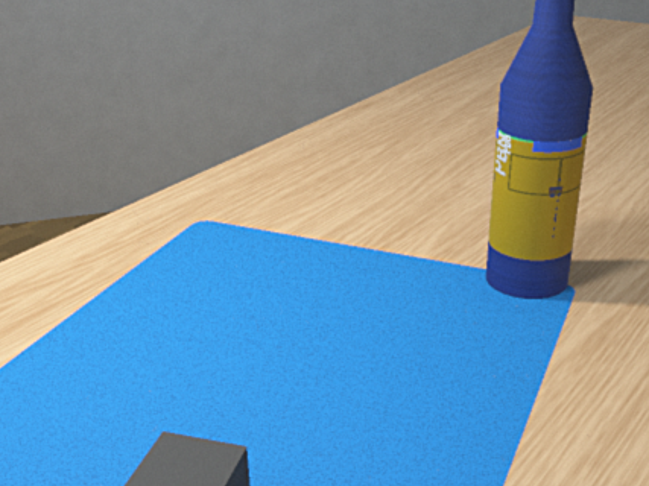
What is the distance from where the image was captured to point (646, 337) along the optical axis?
2.330 ft

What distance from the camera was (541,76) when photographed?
68.9 cm

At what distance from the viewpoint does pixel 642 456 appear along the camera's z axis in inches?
22.78

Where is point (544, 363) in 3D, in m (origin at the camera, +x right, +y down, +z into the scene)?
(0.177, 0.097, 0.679)

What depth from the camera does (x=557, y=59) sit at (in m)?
0.686

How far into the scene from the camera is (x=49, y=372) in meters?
0.683

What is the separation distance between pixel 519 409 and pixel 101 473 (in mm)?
304

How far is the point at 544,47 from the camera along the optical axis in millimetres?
687

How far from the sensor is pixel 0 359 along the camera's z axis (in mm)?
703

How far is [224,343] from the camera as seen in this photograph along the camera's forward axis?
716mm

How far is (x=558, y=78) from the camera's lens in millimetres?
687

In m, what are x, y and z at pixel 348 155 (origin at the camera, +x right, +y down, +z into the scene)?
(0.032, -0.114, 1.112)

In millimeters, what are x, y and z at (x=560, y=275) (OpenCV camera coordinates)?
(212, 30, 767)
